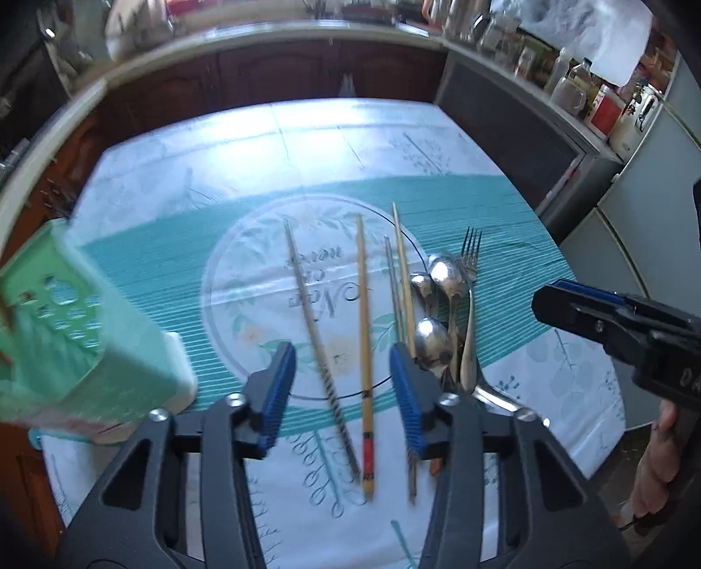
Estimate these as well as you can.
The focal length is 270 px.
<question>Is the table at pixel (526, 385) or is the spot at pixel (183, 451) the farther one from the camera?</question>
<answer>table at pixel (526, 385)</answer>
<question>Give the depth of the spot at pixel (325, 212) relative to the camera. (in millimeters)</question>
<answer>258</answer>
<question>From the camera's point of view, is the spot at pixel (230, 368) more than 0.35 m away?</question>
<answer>no</answer>
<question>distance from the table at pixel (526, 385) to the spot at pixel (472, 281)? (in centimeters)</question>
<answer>11.2</answer>
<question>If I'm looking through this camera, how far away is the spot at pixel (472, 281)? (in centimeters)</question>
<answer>23.1</answer>
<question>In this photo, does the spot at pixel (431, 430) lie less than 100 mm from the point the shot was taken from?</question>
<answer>yes</answer>
